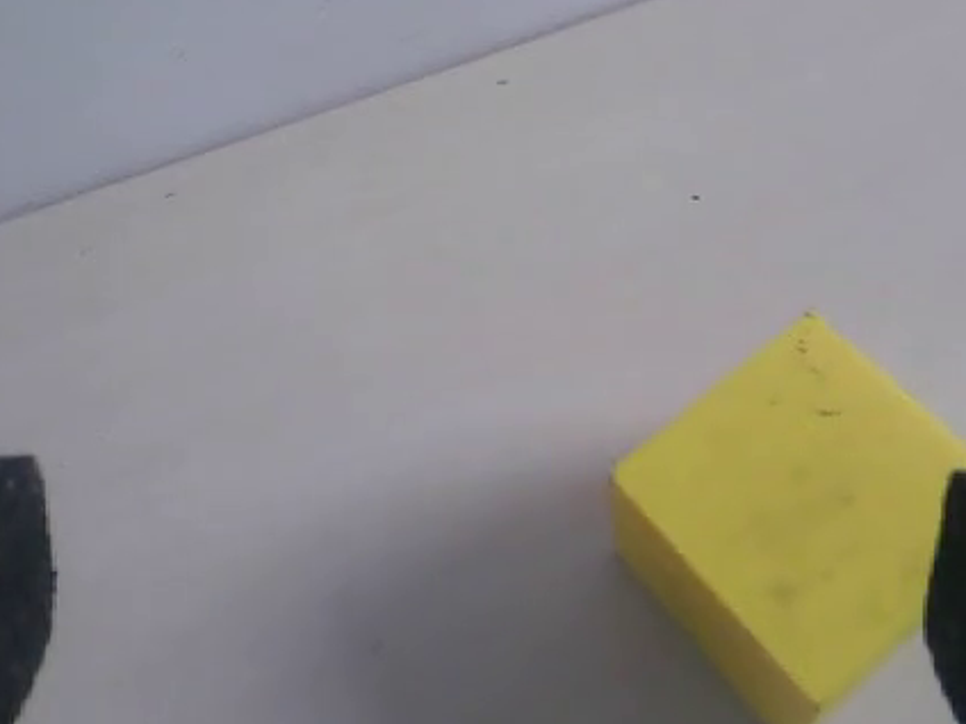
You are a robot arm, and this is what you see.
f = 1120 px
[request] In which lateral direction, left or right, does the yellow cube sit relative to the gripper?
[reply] Right.
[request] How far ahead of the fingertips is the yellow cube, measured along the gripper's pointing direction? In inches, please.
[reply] 3.4 inches ahead.
